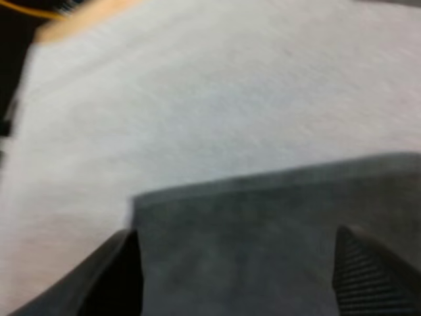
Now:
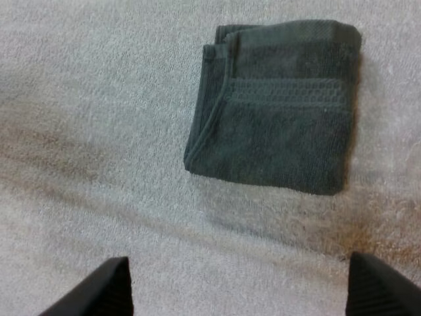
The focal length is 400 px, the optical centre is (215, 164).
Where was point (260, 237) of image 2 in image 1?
out of view
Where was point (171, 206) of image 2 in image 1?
out of view
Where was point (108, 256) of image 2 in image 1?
out of view
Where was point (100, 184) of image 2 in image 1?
out of view
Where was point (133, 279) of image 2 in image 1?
out of view
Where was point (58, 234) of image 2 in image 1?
out of view
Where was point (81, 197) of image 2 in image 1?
out of view
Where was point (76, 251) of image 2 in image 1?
out of view
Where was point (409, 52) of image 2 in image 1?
out of view
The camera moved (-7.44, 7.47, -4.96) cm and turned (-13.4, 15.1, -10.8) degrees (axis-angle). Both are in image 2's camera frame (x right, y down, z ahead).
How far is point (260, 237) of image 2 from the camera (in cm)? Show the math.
Match in image 1: out of view, so can't triangulate
Estimated depth ≈ 37.0 cm
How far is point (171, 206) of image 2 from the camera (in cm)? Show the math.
Match in image 1: out of view, so can't triangulate
Estimated depth ≈ 40.6 cm
